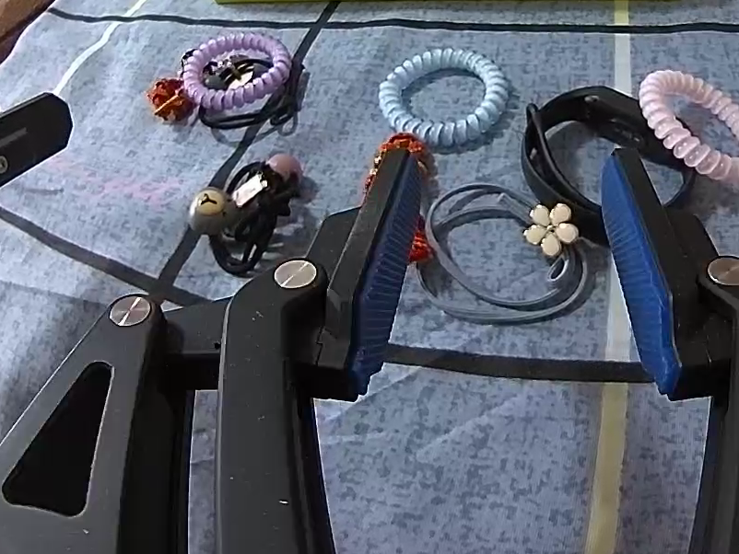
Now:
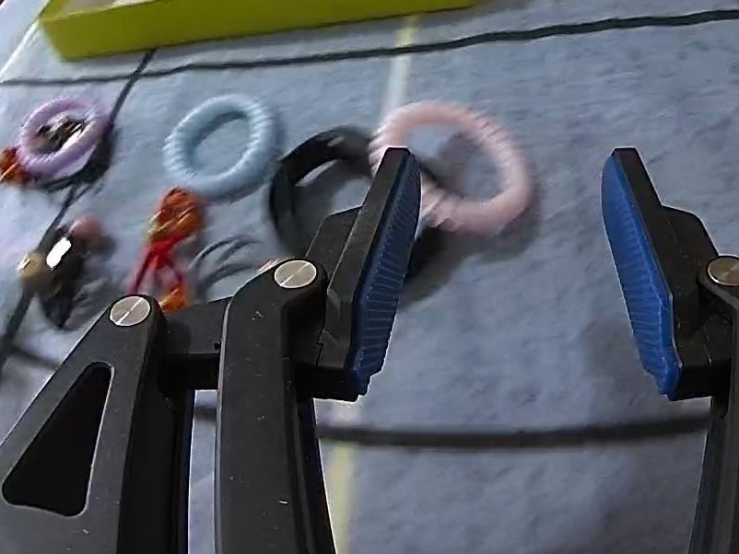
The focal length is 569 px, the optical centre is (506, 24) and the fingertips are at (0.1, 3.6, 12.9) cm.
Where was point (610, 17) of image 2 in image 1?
out of view
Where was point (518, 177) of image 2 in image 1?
out of view
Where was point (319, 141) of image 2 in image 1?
[572, 97]
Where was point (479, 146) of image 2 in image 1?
[717, 115]
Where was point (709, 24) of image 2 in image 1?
out of view
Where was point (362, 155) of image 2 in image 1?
[610, 116]
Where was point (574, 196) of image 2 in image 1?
out of view
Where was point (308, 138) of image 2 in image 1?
[554, 95]
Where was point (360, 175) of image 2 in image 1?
[604, 136]
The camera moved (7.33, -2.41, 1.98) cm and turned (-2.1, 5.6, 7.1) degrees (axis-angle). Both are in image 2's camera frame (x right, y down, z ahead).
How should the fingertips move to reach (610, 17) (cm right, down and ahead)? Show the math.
Same point in image 1: out of view, so can't triangulate
Estimated depth ≈ 24.6 cm
Right of the camera = (x - centre x) * depth / focal length = (610 - 506) * 24.6 / 569 = 4.5 cm
Down from the camera = (y - centre y) * depth / focal length = (17 - 24) * 24.6 / 569 = -0.3 cm
Offset = (right, down, depth) - fingertips = (4.5, -0.3, 24.6) - (0.1, 3.6, 12.9) = (4.4, -3.9, 11.7) cm
Between the fingers? no
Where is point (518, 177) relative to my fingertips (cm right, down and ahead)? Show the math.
Same point in image 1: out of view, so can't triangulate
Estimated depth ≈ 17.9 cm
Right of the camera ≈ 0.4 cm
Down from the camera ≈ 5.0 cm
Offset = (right, down, depth) - fingertips = (0.4, 5.0, 17.9) - (0.1, 3.6, 12.9) = (0.3, 1.4, 5.0) cm
Between the fingers? no
